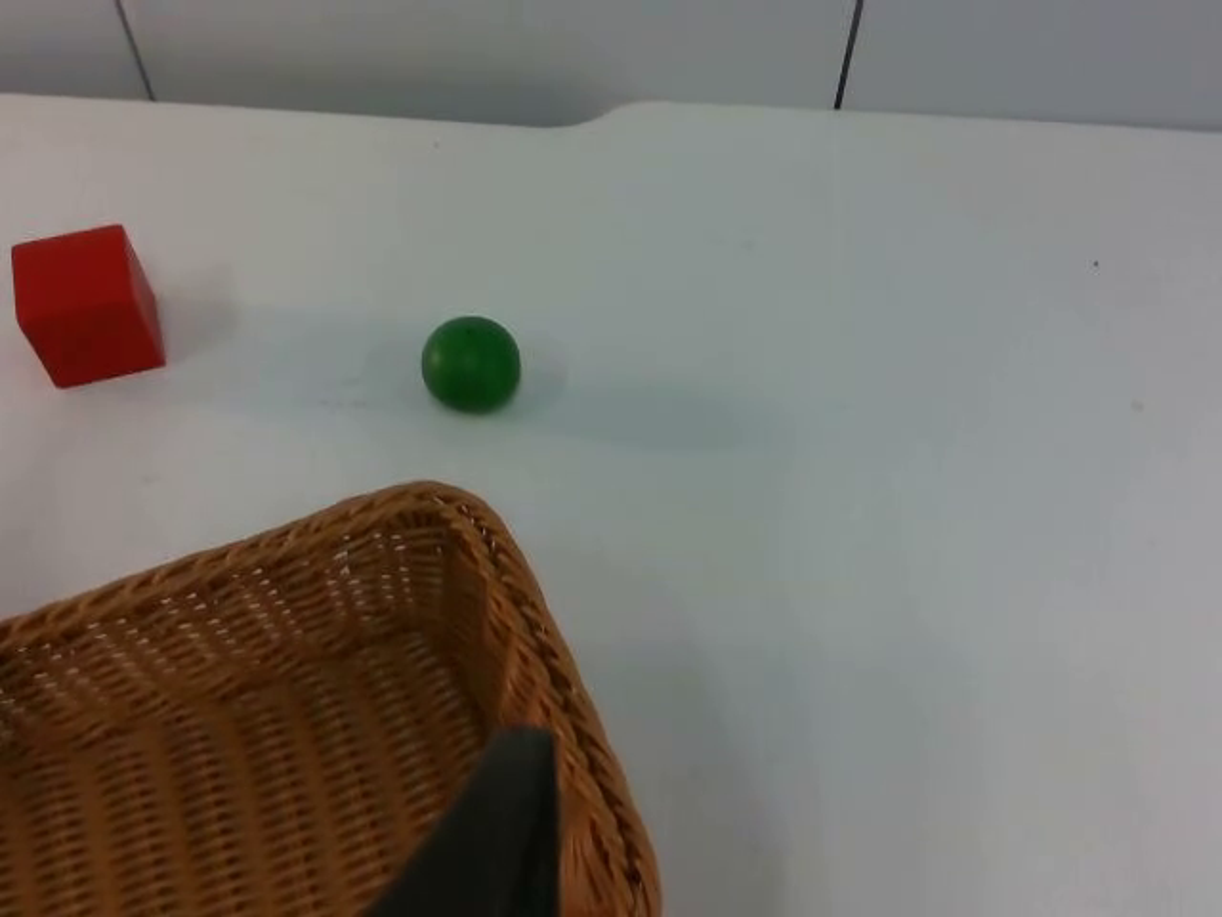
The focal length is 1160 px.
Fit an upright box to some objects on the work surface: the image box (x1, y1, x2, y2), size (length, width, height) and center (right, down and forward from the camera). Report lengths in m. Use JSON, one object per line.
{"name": "red cube", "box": [11, 225, 166, 388], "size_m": [0.053, 0.048, 0.050], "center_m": [-0.236, -0.067, 0.540]}
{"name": "green ball", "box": [422, 317, 521, 413], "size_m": [0.042, 0.031, 0.039], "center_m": [-0.063, -0.038, 0.531]}

